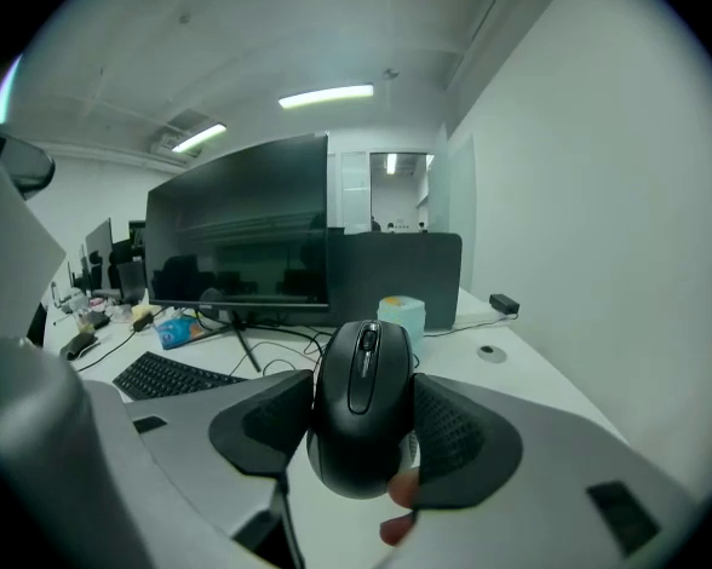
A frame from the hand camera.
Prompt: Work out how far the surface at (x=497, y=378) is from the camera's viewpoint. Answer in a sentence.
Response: The distance between the lens and the surface at (x=497, y=378) is 0.260 m.

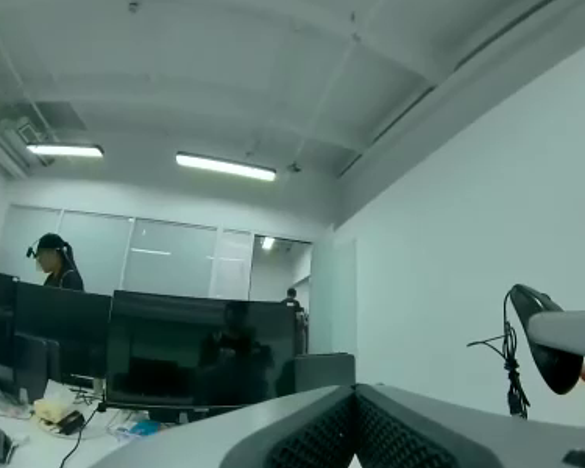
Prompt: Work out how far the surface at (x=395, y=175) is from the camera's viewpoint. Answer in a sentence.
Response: The distance between the lens and the surface at (x=395, y=175) is 3.069 m.

